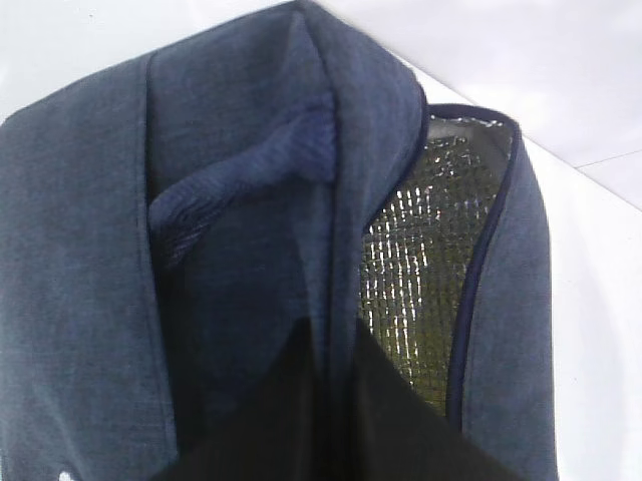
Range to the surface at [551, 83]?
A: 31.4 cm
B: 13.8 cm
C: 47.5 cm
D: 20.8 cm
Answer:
C: 47.5 cm
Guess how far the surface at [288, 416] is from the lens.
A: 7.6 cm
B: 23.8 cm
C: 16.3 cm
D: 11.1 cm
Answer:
A: 7.6 cm
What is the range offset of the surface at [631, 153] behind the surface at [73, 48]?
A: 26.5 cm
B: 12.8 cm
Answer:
A: 26.5 cm
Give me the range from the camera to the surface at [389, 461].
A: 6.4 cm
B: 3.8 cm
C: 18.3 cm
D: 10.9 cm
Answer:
A: 6.4 cm
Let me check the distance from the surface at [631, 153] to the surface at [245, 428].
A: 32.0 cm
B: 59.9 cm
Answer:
B: 59.9 cm
